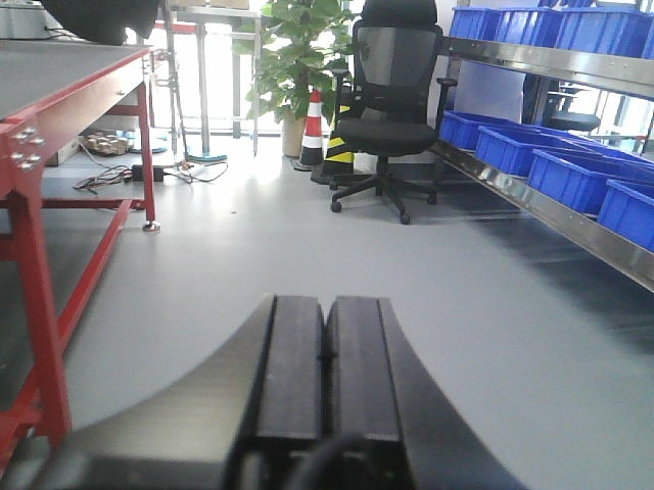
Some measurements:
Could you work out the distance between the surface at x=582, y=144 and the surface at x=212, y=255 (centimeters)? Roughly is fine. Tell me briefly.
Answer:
I'd say 197 centimeters.
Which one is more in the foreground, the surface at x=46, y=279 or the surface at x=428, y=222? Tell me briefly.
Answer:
The surface at x=46, y=279.
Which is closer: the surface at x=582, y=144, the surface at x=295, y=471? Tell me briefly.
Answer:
The surface at x=295, y=471 is nearer.
